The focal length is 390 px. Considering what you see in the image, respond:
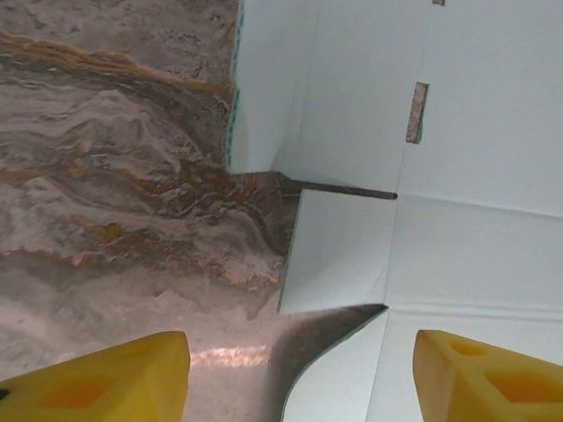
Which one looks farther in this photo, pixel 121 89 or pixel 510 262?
pixel 510 262

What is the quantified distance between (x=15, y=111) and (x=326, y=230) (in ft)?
0.313

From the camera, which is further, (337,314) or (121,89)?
(337,314)

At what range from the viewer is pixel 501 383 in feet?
0.224

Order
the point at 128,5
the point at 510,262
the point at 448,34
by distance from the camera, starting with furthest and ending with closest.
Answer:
1. the point at 510,262
2. the point at 448,34
3. the point at 128,5

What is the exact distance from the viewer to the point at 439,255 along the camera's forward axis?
14.1cm

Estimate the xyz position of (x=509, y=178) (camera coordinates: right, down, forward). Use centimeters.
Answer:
(8.5, -1.2, 14.2)

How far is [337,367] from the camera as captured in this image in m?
0.139

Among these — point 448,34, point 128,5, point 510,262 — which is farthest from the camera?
point 510,262

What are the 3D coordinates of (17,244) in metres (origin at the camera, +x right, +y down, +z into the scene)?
(-0.074, 0.009, 0.111)

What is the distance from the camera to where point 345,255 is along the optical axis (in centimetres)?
13.3

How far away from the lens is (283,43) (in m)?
0.116

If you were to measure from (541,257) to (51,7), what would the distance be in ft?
0.612

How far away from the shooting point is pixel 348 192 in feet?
0.424

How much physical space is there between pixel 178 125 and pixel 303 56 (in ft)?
0.141

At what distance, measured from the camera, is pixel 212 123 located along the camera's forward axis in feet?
0.381

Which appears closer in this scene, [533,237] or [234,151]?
[234,151]

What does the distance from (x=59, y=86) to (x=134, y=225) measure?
43 millimetres

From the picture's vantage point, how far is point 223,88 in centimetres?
11.5

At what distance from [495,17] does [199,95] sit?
10.4 centimetres

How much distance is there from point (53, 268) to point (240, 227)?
0.181 feet

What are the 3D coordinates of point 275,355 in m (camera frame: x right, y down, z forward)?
(-0.002, 0.050, 0.134)

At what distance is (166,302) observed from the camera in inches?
4.83
